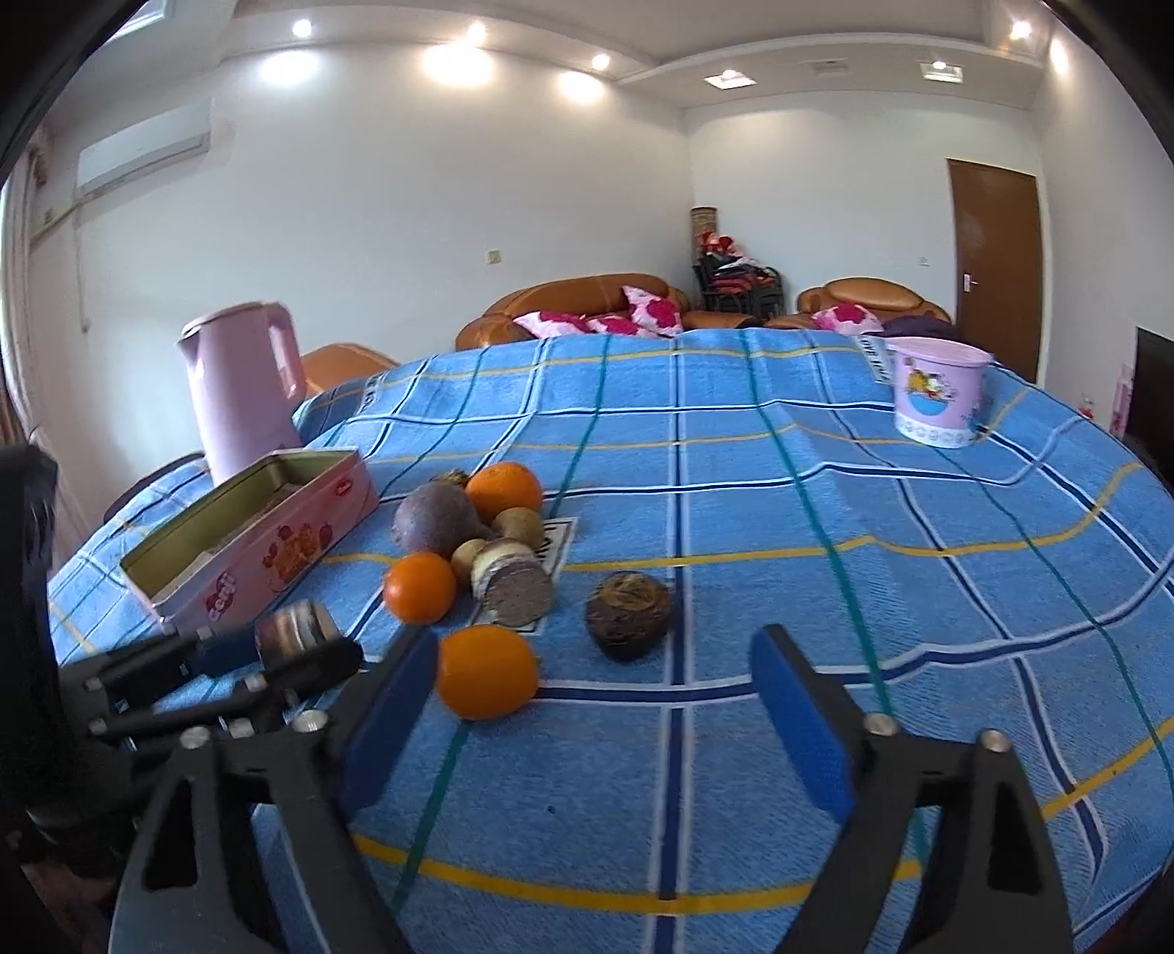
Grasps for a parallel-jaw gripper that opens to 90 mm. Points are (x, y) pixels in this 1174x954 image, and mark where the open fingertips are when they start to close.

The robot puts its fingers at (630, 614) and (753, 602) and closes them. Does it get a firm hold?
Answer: No

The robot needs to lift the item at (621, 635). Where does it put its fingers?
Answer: [[562, 629], [698, 615]]

